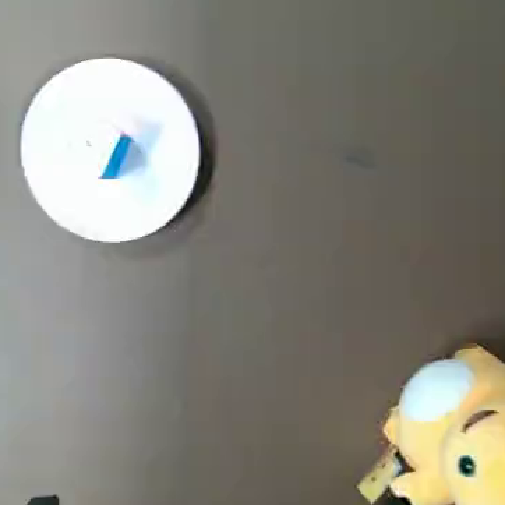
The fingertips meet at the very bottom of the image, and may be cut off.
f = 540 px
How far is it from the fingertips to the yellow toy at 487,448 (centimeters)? around 32.4 cm
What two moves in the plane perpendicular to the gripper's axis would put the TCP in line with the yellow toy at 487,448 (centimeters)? right: 18.6 cm and down: 8.0 cm
